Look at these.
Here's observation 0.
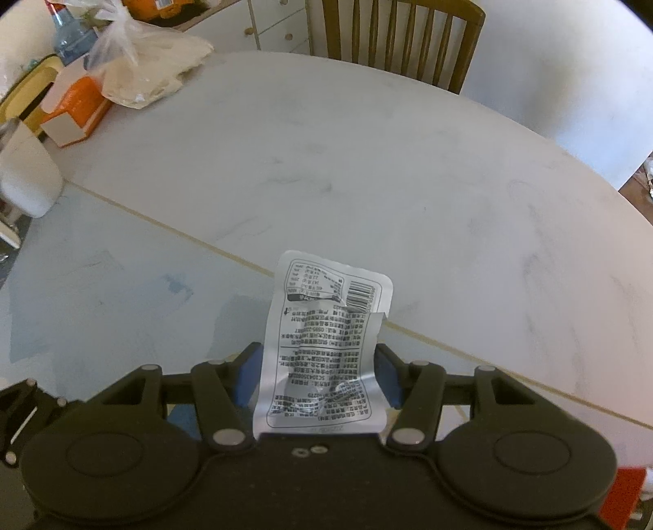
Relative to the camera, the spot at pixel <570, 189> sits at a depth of 10 inches.
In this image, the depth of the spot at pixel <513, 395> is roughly 3 inches.
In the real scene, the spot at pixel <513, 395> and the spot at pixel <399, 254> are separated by 9 inches, point to point.
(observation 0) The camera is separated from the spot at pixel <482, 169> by 12 inches.
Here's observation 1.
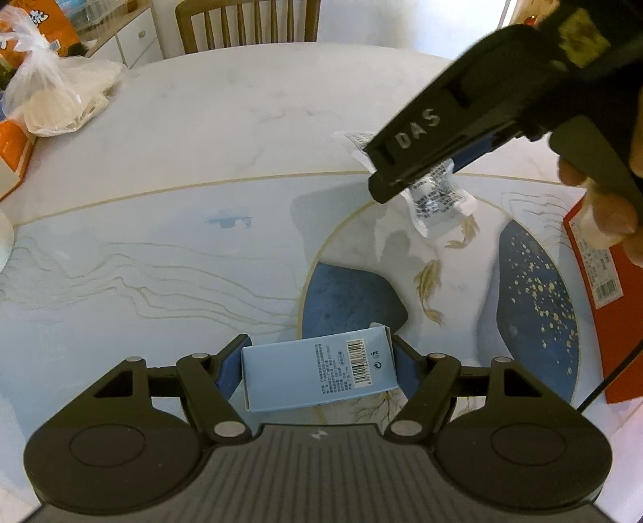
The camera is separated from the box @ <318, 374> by 5 inches.
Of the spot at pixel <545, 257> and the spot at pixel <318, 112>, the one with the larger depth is the spot at pixel <318, 112>.
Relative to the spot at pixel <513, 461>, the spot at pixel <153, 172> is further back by 8 inches.
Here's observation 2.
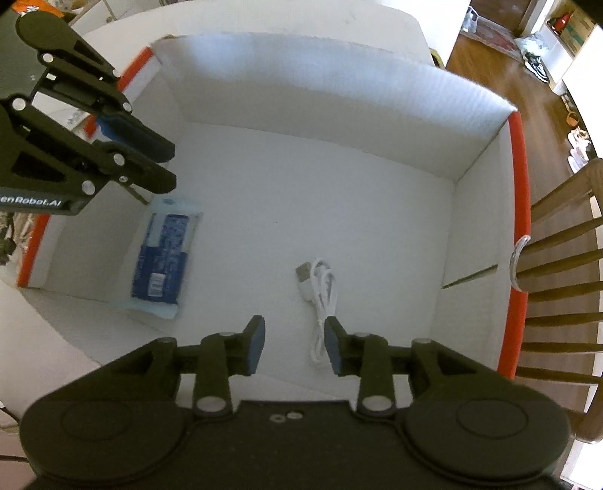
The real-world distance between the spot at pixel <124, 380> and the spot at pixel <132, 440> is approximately 1 inch.
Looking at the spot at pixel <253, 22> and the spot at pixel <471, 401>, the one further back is the spot at pixel <253, 22>.
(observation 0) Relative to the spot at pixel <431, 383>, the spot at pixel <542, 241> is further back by 6 inches.
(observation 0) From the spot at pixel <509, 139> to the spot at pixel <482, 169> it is 3 inches.
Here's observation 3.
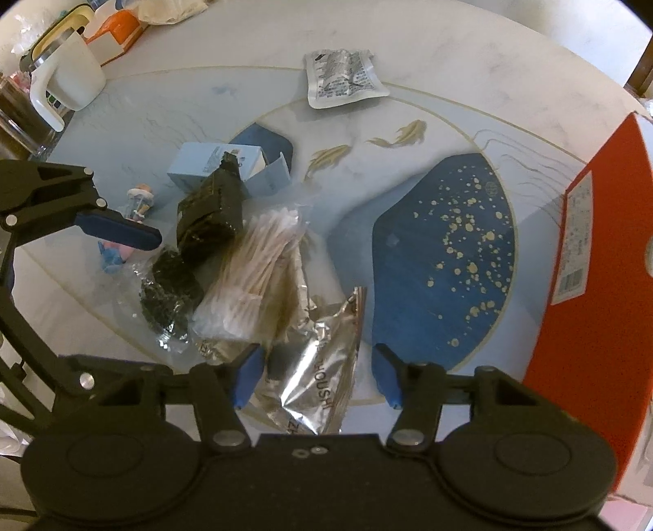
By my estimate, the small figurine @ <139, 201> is 9 inches from the camera.
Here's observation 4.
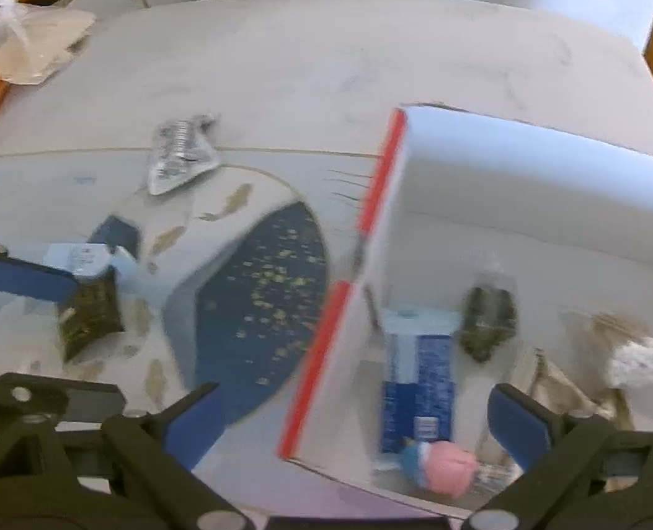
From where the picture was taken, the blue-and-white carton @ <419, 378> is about 10 inches away.
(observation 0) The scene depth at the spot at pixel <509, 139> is 12 inches.
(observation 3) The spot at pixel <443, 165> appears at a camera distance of 7 inches.
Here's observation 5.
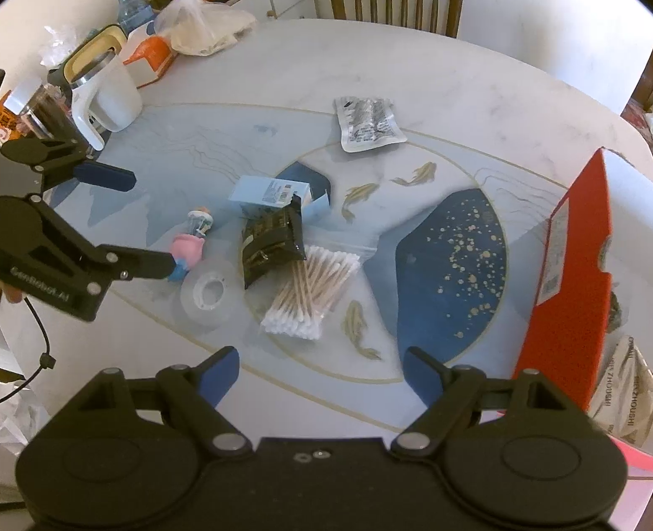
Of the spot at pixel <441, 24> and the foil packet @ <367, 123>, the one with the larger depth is the spot at pixel <441, 24>.
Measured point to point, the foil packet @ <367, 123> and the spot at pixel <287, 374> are 10 inches apart.
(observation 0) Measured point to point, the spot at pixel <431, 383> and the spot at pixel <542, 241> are 10 inches apart.
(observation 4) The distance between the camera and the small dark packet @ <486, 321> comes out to 10 inches.
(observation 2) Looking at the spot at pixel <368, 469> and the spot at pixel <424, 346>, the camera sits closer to the spot at pixel <368, 469>.
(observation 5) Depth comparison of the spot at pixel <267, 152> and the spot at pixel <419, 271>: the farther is the spot at pixel <267, 152>.
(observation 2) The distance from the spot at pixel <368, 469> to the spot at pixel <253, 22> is 14 inches.
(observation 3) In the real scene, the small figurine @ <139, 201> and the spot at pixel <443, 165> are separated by 9 inches, point to point.
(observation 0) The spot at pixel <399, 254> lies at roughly 11 inches from the camera.
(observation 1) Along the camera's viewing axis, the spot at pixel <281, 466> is 2 inches out.
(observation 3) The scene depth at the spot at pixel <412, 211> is 7 inches.
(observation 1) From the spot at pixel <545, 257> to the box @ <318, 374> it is 10 inches.
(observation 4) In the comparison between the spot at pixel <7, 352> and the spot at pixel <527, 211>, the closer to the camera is the spot at pixel <527, 211>.
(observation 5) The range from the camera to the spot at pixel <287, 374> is 9 inches.
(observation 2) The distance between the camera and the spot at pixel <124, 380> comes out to 2 inches.
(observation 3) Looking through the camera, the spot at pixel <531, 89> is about 7 inches away.
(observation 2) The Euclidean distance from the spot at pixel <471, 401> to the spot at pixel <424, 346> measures 1 inch.
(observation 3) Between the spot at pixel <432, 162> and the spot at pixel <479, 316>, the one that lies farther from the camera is the spot at pixel <432, 162>.
